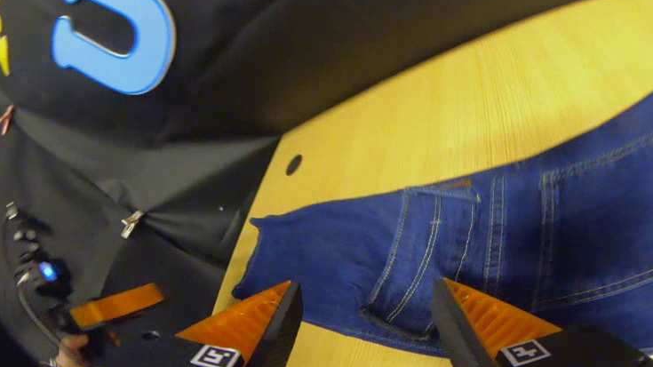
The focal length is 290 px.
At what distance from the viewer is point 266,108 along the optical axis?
504 mm

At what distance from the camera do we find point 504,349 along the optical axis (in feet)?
0.217

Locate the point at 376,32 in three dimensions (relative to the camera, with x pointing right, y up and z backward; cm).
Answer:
(6.2, 22.8, -32.5)

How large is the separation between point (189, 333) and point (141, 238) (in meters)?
0.873

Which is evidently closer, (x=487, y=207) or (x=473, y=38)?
(x=487, y=207)

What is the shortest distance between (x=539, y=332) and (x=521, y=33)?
1.249 feet

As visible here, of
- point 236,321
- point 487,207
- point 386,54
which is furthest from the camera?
point 386,54

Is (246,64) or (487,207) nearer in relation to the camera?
(487,207)

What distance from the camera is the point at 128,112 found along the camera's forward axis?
49.0 centimetres

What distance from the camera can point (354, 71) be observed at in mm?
406

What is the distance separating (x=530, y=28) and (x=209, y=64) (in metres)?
0.479

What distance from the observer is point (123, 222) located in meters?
0.745

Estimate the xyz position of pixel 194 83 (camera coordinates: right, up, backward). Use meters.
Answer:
(-0.239, 0.191, -0.434)

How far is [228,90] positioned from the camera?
1.487 ft

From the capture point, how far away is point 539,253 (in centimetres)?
13.7

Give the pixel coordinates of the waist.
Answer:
(433, 245)

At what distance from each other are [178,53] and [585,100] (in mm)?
542

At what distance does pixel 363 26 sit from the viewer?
31.6 cm
